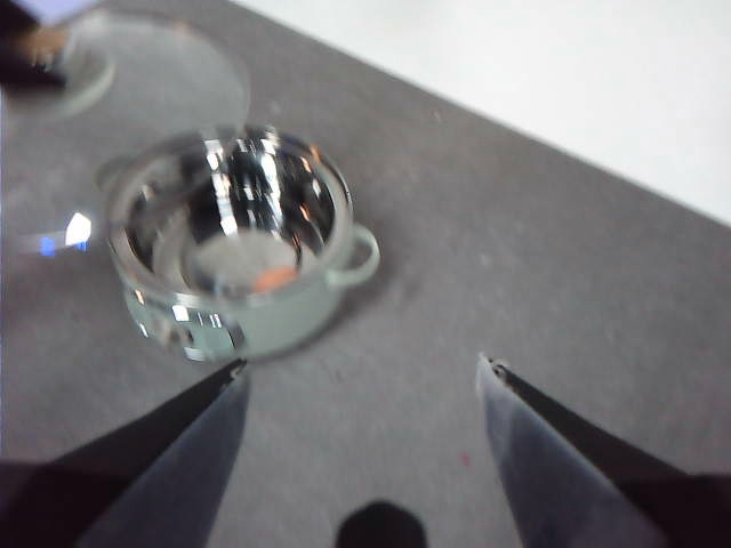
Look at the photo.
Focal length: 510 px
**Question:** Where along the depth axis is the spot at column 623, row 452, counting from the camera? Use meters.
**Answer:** Approx. 0.088 meters

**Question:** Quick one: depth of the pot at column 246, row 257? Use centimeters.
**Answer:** Approx. 60.7 centimeters

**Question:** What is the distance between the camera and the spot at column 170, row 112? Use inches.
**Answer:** Approx. 29.8 inches

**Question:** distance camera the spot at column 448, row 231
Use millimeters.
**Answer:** Approx. 689 millimeters

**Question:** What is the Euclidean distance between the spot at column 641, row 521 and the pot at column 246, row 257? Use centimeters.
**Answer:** Approx. 57.0 centimeters

